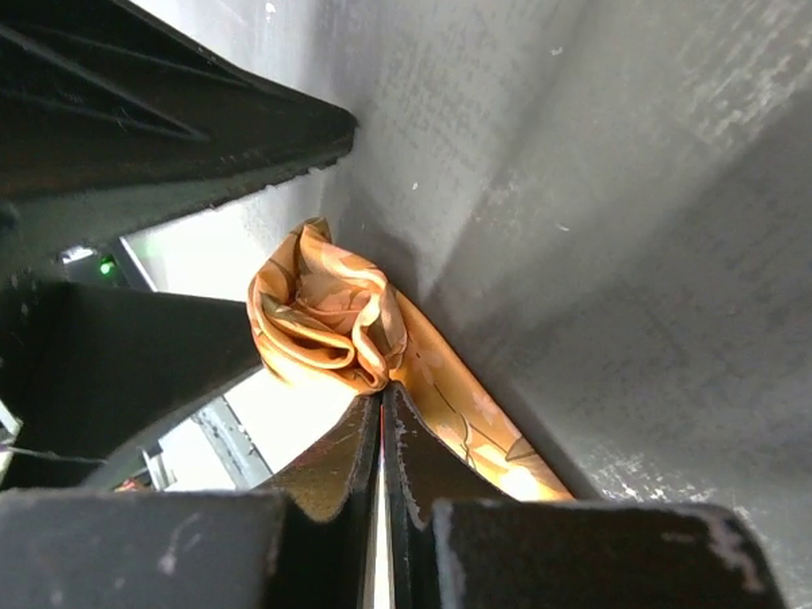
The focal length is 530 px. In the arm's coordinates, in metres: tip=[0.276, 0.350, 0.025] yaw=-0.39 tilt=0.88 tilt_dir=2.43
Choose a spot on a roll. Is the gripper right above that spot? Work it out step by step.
Roll: at (322, 315)
Where the gripper would land: (413, 373)
Offset right in the image: about -0.013 m
Offset up in the image: about 0.024 m
Image right, in the arm's axes = (cos(yaw), sin(yaw)) = (cos(-0.39), sin(-0.39)) = (0.925, -0.380)
Image up, in the arm's axes = (-sin(yaw), cos(yaw)) = (0.380, 0.925)
Move = offset right * image right + offset up * image up = -0.013 * (0.925, -0.380) + 0.024 * (0.380, 0.925) = (-0.003, 0.027) m
New position = tip + move = (0.276, 0.350) + (-0.003, 0.027) = (0.273, 0.377) m
Distance to move = sqrt((-0.003)^2 + 0.027^2) = 0.027 m
Lined up (within 0.02 m)? 0.027 >= 0.02, so no
